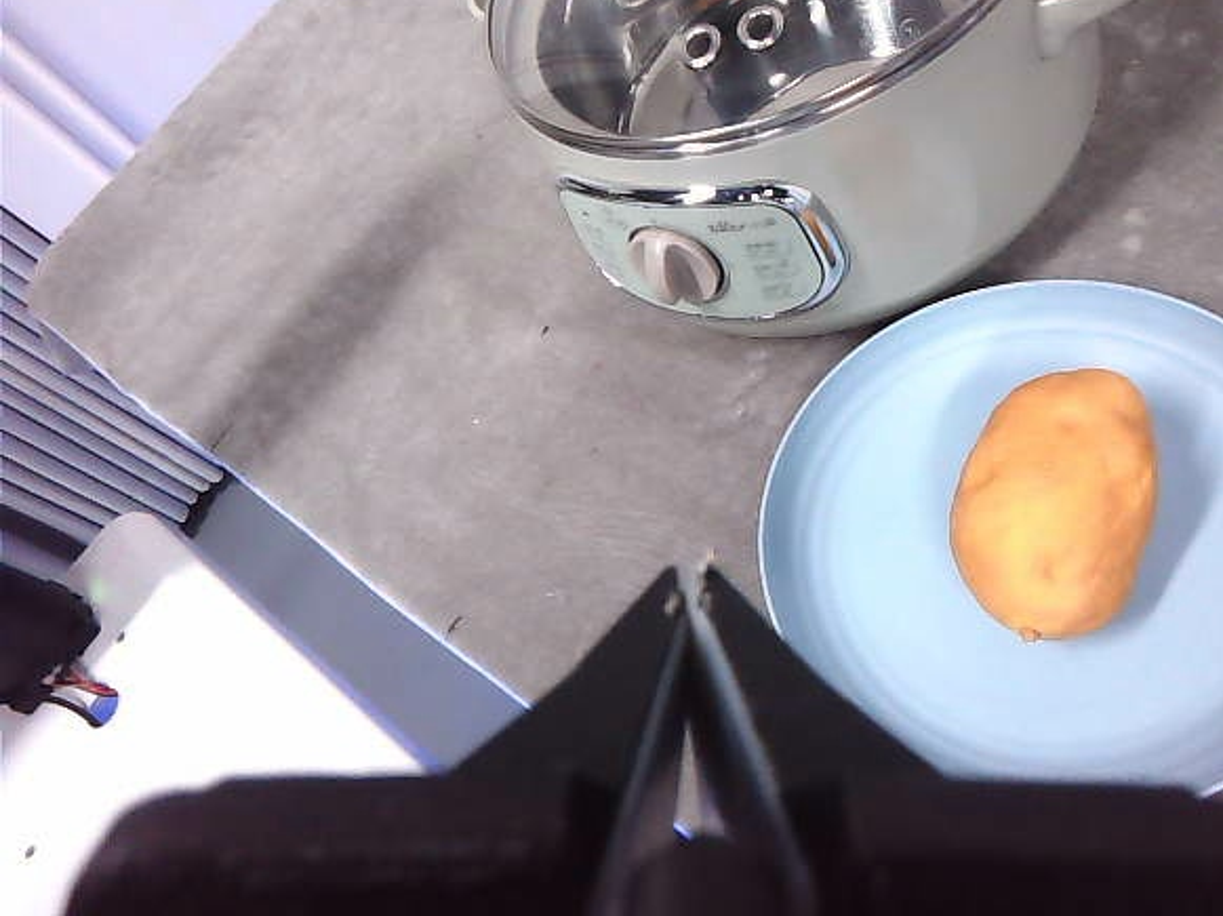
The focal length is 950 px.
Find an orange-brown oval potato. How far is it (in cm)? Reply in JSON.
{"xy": [1055, 500], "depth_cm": 29.7}
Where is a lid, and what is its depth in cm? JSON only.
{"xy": [676, 30], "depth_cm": 47.0}
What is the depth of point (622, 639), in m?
0.10
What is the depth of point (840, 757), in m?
0.08
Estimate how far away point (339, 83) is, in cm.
69.9
